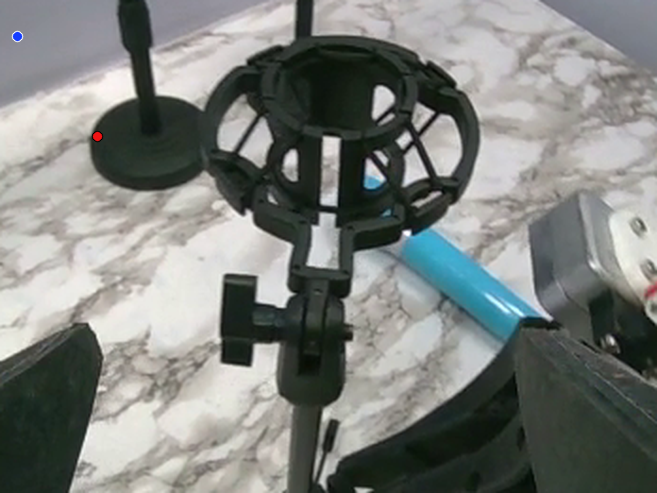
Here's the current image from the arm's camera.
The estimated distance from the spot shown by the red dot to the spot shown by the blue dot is 11.8cm.
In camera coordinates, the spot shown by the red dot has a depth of 64.7cm.
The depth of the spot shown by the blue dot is 66.0cm.
